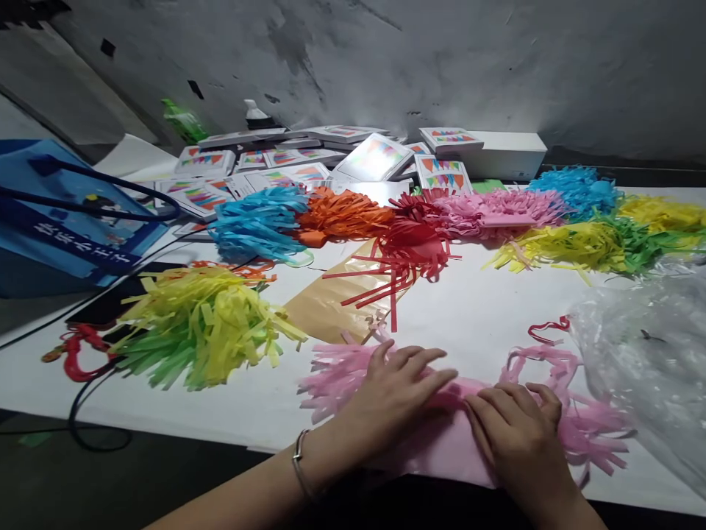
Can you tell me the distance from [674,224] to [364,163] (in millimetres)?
822

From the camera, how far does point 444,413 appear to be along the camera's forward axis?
0.830 ft

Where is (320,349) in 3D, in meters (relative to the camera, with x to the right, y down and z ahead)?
(-0.043, 0.166, 0.381)

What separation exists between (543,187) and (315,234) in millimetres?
628

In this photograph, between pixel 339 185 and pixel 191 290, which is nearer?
pixel 191 290

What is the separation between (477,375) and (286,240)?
0.49 metres

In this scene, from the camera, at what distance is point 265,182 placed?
2.356 feet

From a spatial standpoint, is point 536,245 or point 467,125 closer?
point 536,245

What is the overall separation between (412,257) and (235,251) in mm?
364

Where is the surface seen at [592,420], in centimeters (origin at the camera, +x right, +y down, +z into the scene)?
(26.3, 23.5, 19.7)

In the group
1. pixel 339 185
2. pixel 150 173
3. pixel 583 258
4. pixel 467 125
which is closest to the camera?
pixel 583 258

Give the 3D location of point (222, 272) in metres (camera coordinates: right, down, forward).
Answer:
(-0.195, 0.016, 0.454)

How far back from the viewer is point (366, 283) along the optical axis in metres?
0.45

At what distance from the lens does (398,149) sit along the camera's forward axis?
0.69 m

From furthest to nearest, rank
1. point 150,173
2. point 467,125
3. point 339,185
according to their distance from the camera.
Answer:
point 150,173 > point 467,125 > point 339,185

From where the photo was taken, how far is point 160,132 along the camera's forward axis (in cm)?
129.9

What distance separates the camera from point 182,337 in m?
0.43

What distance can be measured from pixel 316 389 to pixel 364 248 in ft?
1.09

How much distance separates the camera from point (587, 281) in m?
0.34

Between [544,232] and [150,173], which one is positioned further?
[150,173]

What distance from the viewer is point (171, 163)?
0.99 meters

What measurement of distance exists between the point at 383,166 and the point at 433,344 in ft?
2.14

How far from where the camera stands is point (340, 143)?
74.6 cm
